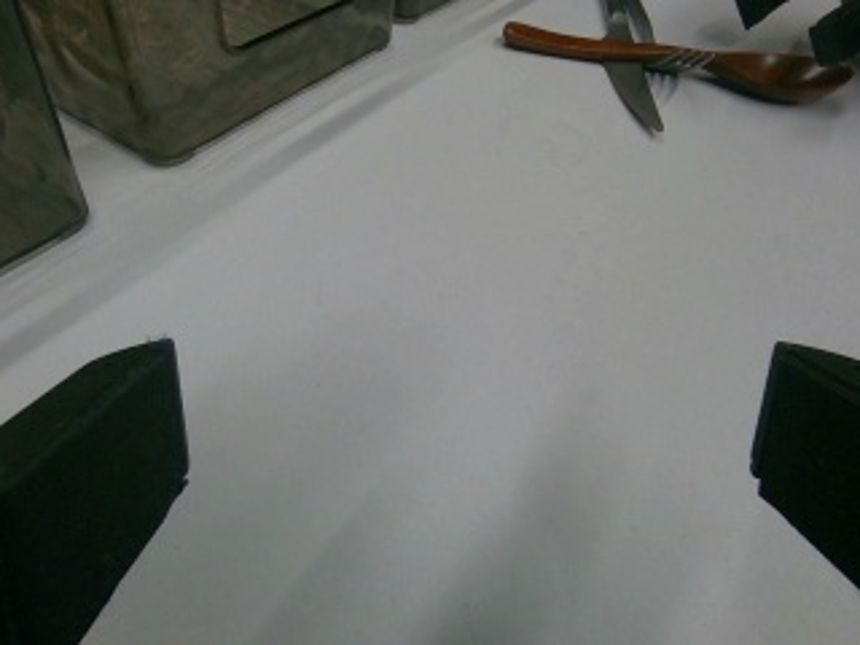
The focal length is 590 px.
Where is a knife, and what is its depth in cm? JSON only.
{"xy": [627, 73], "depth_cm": 30.2}
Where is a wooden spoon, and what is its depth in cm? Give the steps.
Pixel: (769, 76)
Edges: (515, 47), (841, 84)
Apparent size = sqrt((841 - 515)^2 + (84 - 47)^2) = 328 px
Actual size: about 16.8 cm
Distance from the camera = focal length * actual size / apparent size = 590 * 16.8 / 328 = 30.2 cm
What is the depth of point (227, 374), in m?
0.159
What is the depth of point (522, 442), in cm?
15.5
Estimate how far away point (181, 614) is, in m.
0.119
